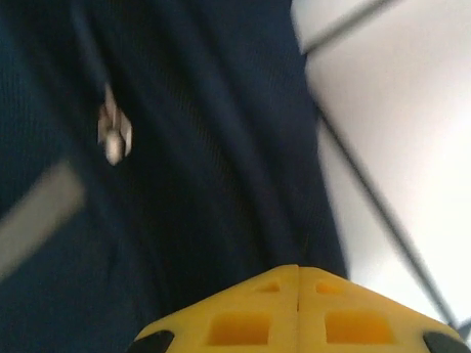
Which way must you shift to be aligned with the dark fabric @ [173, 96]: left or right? left
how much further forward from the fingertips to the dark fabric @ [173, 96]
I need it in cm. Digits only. 3.1
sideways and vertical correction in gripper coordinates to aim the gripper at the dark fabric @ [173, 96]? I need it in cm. 3.3 left, 3.5 up
